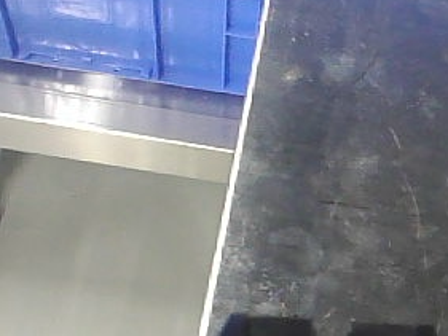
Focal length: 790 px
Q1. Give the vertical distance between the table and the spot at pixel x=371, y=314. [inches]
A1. 0.0 inches

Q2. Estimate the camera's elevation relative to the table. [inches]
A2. 8.3 inches

